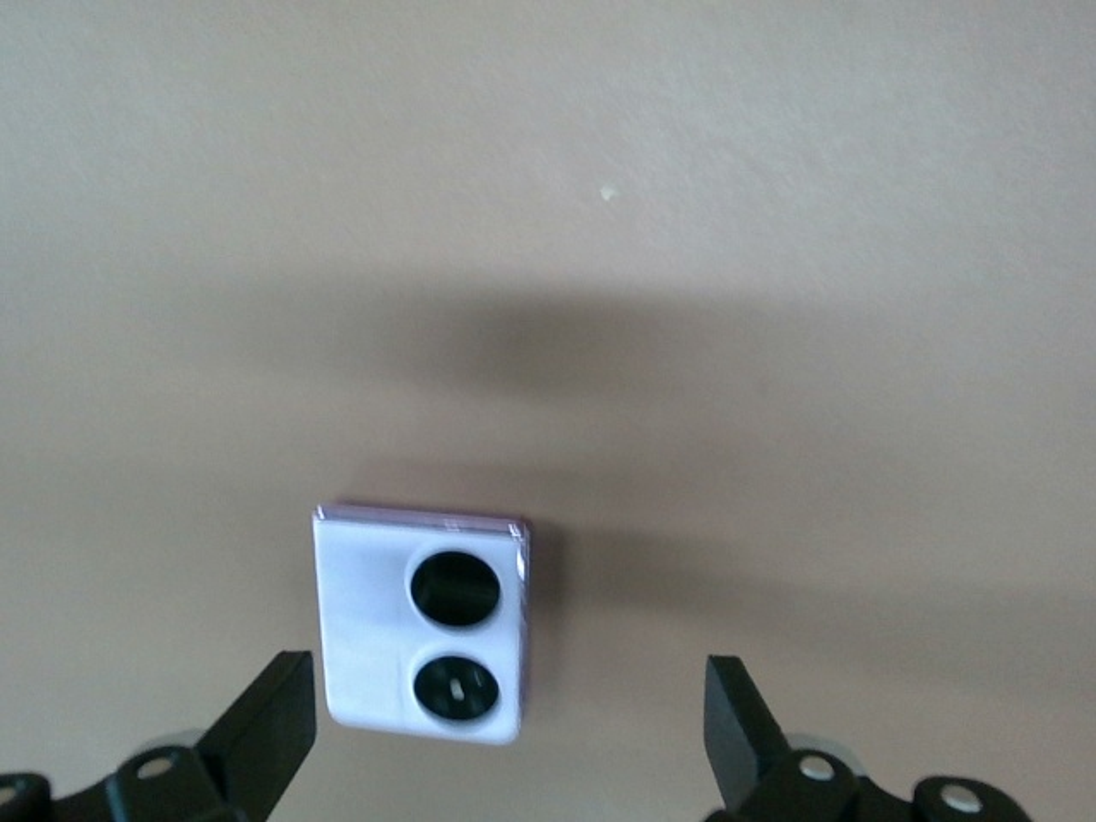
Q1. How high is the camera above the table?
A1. 0.211 meters

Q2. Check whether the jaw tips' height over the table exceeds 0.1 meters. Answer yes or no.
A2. no

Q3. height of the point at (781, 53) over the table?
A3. 0.000 meters

